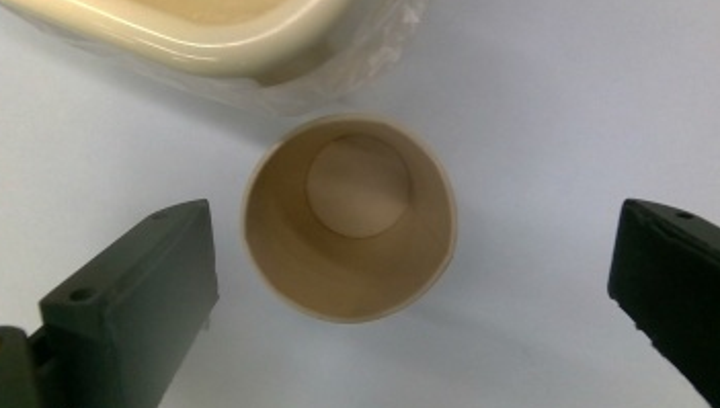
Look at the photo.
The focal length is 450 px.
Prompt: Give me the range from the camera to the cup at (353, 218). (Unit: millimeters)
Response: 232 millimeters

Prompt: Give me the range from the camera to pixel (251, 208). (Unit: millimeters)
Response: 161 millimeters

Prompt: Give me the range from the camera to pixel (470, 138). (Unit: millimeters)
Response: 226 millimeters

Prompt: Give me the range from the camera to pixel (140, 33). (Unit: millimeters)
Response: 82 millimeters

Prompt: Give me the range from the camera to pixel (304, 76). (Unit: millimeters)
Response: 95 millimeters

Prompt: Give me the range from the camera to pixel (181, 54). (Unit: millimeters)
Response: 82 millimeters

